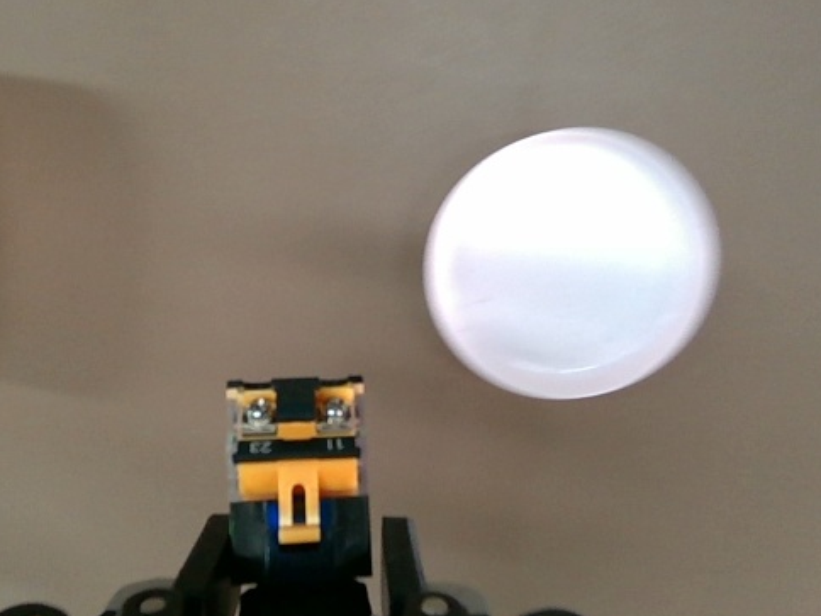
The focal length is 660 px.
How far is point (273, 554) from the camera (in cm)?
13.2
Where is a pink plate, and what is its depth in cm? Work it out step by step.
Location: (572, 262)
Opposite edges: (425, 280), (720, 247)
Size in the image = √((720 − 425)² + (280 − 247)²) = 297 px
Real size ≈ 19.9 cm
Distance from the camera = focal length × real size / size in the image = 660 × 19.9 / 297 = 44.2 cm
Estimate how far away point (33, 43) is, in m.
0.495
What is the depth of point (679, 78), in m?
0.417
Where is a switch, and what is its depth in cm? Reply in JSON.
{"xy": [296, 469], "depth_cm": 13.3}
